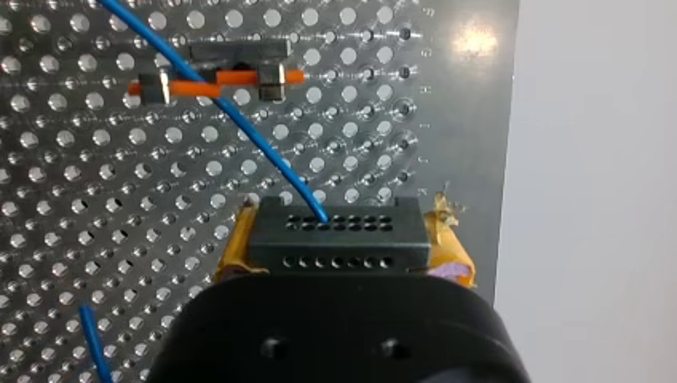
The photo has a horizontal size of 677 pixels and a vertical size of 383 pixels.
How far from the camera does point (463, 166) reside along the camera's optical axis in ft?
0.939

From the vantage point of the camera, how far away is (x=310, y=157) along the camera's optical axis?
280mm

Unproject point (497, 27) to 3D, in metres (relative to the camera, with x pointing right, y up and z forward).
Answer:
(0.088, 0.092, 0.262)

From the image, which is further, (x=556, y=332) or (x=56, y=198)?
(x=556, y=332)

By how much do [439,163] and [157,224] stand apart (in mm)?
173

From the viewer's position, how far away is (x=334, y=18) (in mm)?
256

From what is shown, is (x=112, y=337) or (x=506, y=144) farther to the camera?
(x=112, y=337)

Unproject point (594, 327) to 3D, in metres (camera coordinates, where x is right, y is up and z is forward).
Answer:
(0.184, -0.093, 0.343)

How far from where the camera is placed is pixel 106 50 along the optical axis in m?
0.256

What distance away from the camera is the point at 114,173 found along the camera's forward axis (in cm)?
28.0

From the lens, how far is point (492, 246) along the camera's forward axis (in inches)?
11.96

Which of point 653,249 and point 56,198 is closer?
point 56,198

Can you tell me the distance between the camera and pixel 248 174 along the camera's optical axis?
28.1cm

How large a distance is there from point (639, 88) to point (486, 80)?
0.322 feet

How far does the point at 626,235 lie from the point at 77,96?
34.9cm

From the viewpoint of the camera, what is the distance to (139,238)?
0.954 ft

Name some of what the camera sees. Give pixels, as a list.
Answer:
- connector (336, 254)
- orange clip (216, 82)

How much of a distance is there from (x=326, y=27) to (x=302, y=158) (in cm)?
7.3
